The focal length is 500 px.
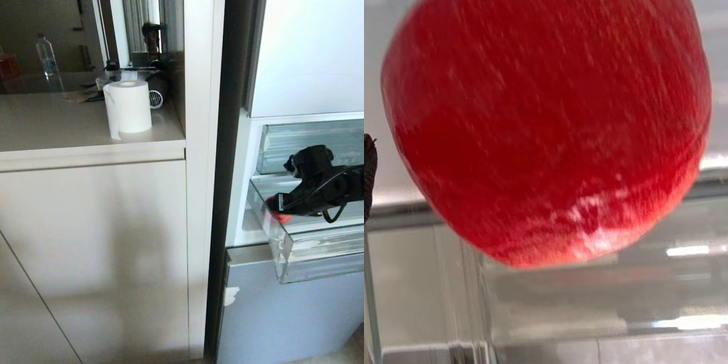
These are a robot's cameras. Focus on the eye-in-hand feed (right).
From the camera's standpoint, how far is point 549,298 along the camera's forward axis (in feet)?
0.76

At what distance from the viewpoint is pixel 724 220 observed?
22.5 centimetres

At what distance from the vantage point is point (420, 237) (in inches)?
9.40

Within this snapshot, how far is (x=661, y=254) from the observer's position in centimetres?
22.7

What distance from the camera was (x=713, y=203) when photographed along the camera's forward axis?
226 mm

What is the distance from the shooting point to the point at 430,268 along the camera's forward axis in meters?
0.24
